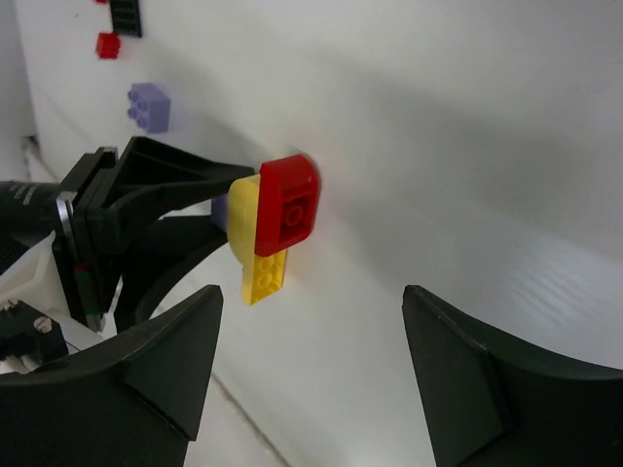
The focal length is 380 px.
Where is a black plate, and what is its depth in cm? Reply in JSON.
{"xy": [126, 15], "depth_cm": 32.3}
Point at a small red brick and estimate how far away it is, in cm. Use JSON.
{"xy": [107, 45], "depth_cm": 34.6}
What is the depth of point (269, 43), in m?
0.232
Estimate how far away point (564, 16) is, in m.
0.136
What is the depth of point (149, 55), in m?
0.324
